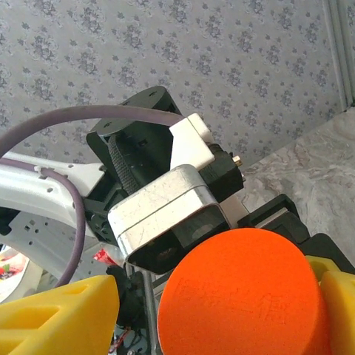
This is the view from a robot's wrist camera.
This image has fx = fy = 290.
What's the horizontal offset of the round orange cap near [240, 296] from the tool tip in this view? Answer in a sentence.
Measured sideways from the fingers, the position of the round orange cap near [240, 296] is 0.6 cm right.
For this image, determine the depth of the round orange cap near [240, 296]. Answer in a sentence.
The z-distance from the camera to the round orange cap near [240, 296] is 8.2 cm.
